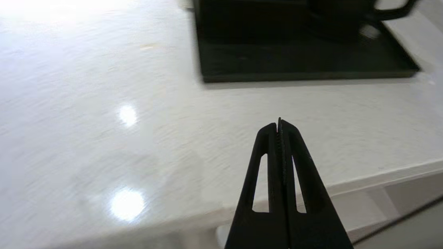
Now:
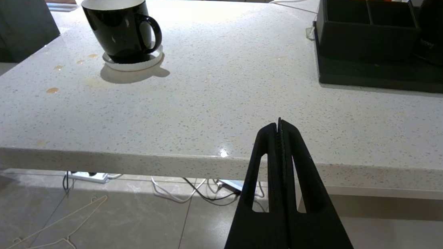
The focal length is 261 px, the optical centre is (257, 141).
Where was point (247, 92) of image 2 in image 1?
[103, 115]
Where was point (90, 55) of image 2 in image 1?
out of view
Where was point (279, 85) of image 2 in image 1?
[149, 96]
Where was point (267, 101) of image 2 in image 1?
[133, 126]
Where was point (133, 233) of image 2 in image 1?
hidden
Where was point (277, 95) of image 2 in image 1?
[146, 114]
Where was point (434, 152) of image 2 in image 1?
[323, 161]
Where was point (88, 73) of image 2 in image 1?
out of view
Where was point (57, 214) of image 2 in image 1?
out of view
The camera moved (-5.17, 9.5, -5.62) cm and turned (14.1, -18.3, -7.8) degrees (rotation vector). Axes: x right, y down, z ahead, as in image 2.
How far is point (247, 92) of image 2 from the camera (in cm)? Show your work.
In image 1: (103, 115)
Lens distortion: small
Corrected for the turn = (103, 115) rotated by (-14.1, 18.3, 7.8) degrees = (201, 166)
Disparity in y = 166 - 92 = 74 px
Pixels from centre = 166 - 141 = 25 px
Depth = (focal length * move down - pixels from centre * move ahead) / disparity = (261 * 9.5 - 25 * (-5.62)) / 74 = (2479.5 - (-140.5)) / 74 = 2620 / 74 = 35.4 cm
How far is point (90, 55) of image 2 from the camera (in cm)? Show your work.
In image 1: out of view, so can't triangulate
Depth ~ 43.5 cm
